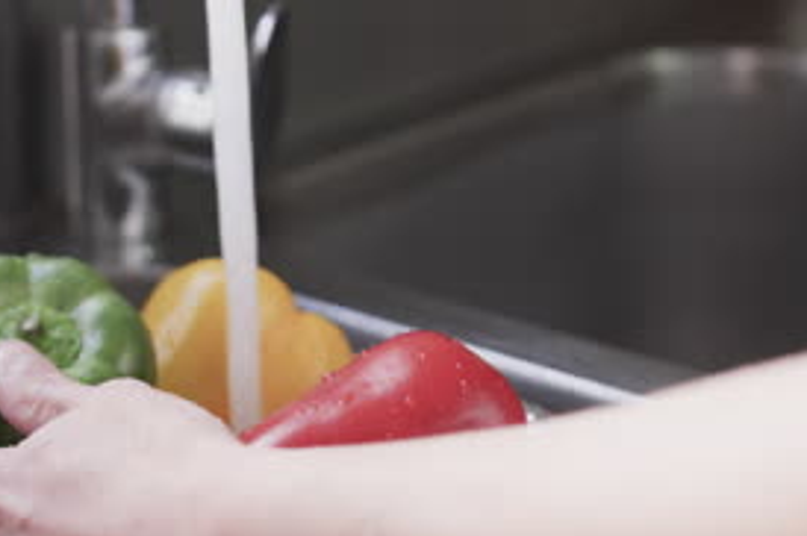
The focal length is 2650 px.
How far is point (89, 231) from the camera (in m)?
1.236
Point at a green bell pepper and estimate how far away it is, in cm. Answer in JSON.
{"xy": [10, 313], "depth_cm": 88.4}
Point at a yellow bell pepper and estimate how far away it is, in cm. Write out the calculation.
Location: (204, 340)
Edges: (142, 316), (349, 360)
Apparent size = √((349 - 142)² + (360 - 316)²) = 212 px
Real size ≈ 7.5 cm
Distance from the camera = focal length · real size / apparent size = 2650 · 7.5 / 212 = 93.8 cm
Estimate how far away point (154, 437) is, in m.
0.721
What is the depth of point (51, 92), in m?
1.222
